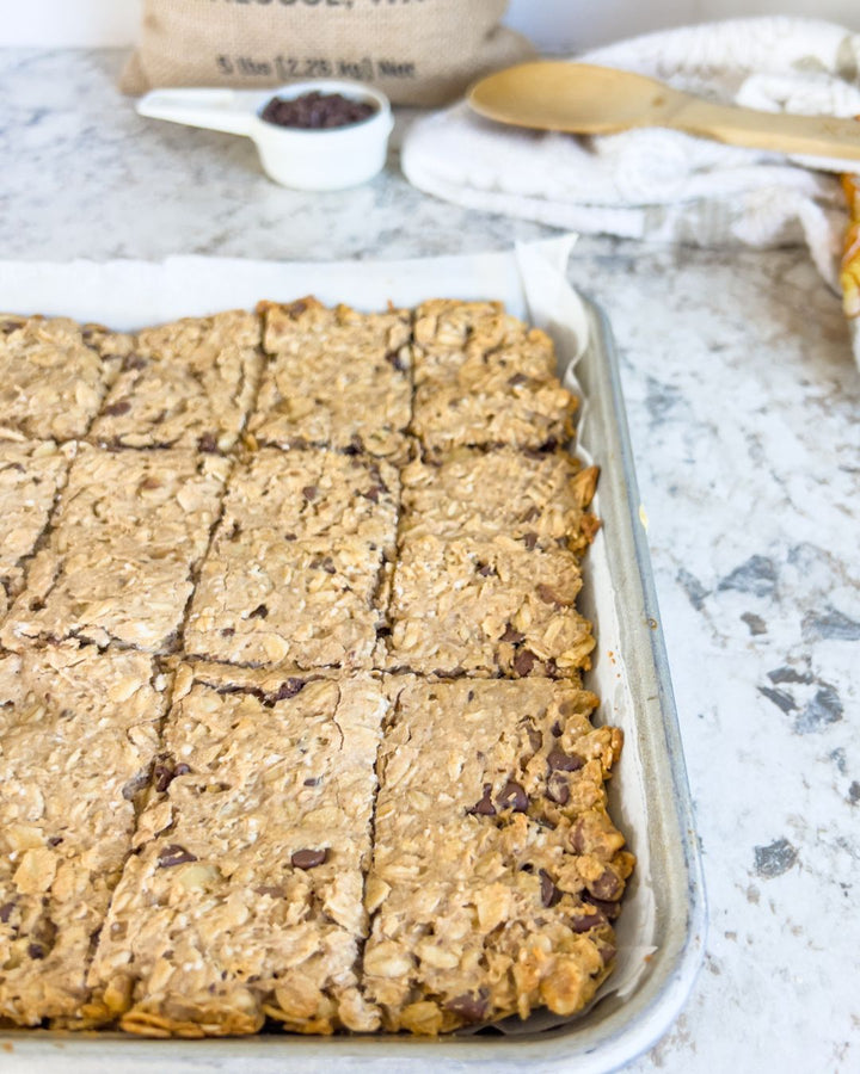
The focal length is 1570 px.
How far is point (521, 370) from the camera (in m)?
0.608
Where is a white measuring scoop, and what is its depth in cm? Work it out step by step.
Pixel: (288, 143)
Opposite edges: (140, 100), (386, 150)
Span in the image = √((386 − 140)² + (150 − 100)²) = 251 px
True span ≈ 11.3 cm
Distance = focal length × true span / span in the image = 1570 × 11.3 / 251 = 70.7 cm
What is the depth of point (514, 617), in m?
0.542
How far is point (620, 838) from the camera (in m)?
0.490
